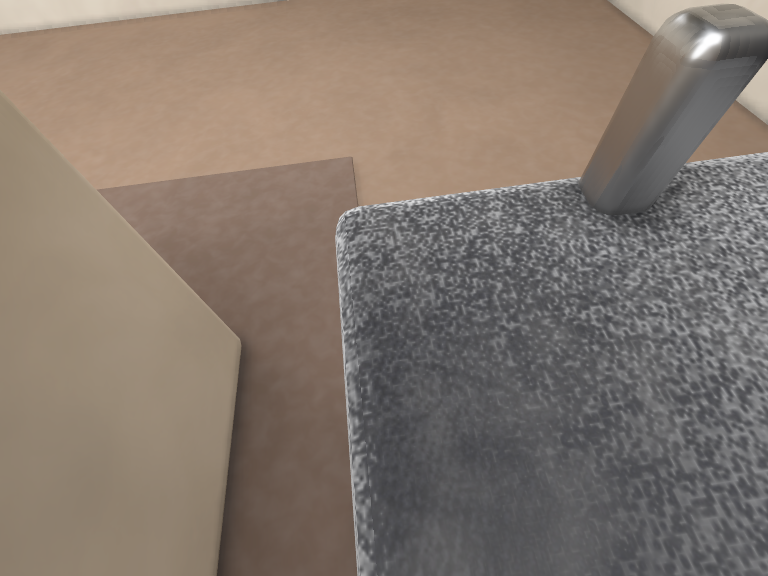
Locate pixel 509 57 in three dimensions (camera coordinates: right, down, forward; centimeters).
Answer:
(55.0, -101.0, 151.8)

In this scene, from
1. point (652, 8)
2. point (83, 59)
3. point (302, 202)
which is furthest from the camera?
point (83, 59)

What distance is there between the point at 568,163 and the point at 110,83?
1995mm

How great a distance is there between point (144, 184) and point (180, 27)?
1352 mm

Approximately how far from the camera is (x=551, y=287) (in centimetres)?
24.5

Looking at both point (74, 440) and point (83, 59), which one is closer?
point (74, 440)

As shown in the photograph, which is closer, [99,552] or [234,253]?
[99,552]

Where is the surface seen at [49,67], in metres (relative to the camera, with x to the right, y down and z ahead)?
(-1.670, -1.101, 1.731)

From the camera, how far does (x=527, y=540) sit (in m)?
0.168

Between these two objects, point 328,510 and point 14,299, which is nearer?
point 14,299

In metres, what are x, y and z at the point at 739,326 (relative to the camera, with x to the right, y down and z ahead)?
(0.227, 0.025, 0.221)

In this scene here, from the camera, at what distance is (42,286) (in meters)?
0.347

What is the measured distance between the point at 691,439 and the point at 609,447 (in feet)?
0.146

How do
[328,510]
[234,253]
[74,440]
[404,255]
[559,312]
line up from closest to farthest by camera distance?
[559,312] → [404,255] → [74,440] → [328,510] → [234,253]

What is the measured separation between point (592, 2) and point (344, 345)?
2.415m

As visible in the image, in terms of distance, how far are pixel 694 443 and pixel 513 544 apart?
0.114 meters

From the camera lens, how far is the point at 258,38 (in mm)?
1775

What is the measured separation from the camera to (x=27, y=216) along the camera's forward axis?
1.121ft

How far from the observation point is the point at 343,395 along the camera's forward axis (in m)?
0.744

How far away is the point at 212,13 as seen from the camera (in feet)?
6.551

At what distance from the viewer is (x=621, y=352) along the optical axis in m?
0.217

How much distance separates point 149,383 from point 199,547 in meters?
0.284

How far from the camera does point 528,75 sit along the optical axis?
142.8cm
